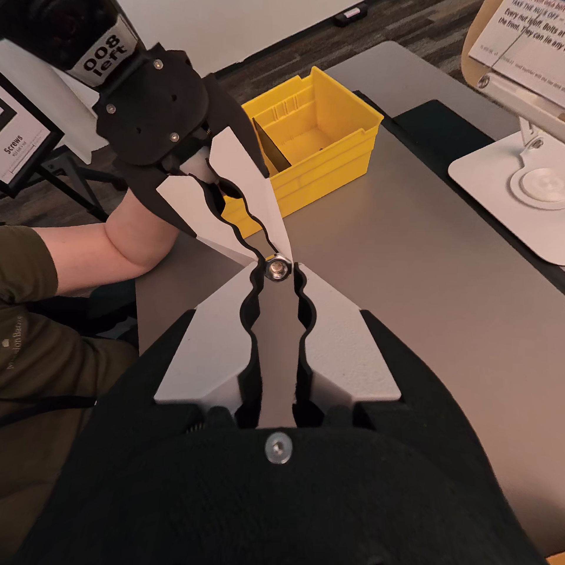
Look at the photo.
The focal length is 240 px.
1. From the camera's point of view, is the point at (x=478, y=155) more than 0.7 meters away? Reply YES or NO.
NO
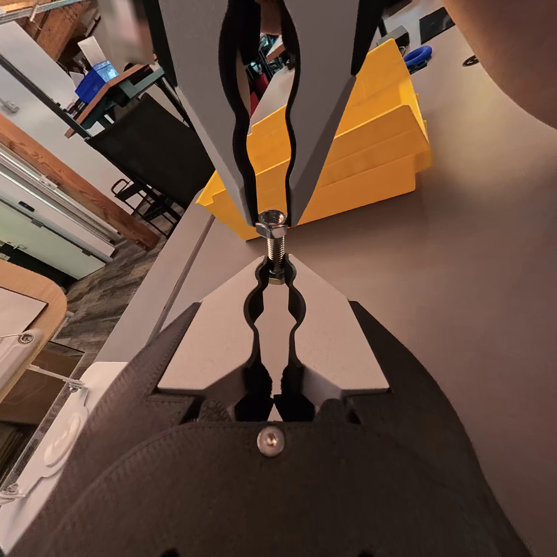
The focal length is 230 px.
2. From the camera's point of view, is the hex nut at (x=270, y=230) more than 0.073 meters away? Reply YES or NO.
YES
